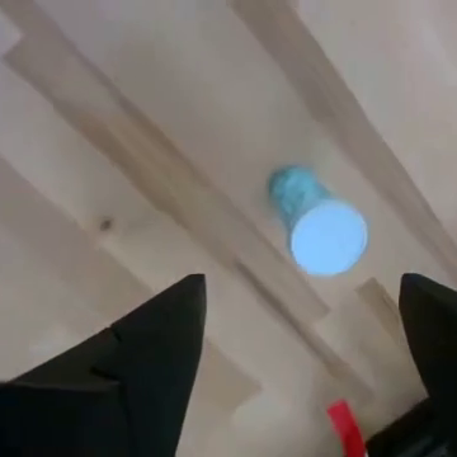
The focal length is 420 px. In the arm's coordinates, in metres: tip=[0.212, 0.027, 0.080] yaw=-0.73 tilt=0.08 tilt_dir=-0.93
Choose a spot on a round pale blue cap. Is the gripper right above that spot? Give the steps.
Round pale blue cap: at (329, 235)
Where the gripper would land: (300, 246)
Error right in the picture ≈ 0.009 m
Error up in the picture ≈ 0.003 m
Picture right, in the arm's axes = (cos(yaw), sin(yaw)) = (cos(-0.73), sin(-0.73)) = (0.745, -0.667)
Picture up, in the arm's axes = (-sin(yaw), cos(yaw)) = (0.667, 0.745)
Move = error right × picture right + error up × picture up = 0.009 × (0.745, -0.667) + 0.003 × (0.667, 0.745) = (0.009, -0.004) m
Target = tip + move = (0.212, 0.027) + (0.009, -0.004) = (0.221, 0.023) m
Length of the move = √(0.009² + (-0.004)²) = 0.010 m
Lined up (within 0.02 m)? 0.010 < 0.02, so yes
